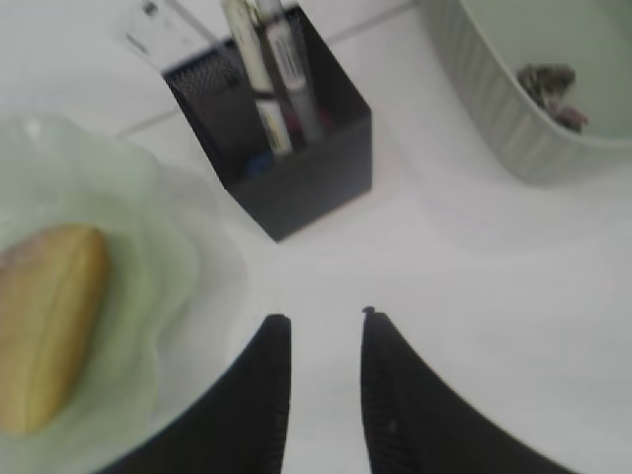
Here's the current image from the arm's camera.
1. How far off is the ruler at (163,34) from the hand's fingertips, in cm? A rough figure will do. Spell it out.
sixteen centimetres
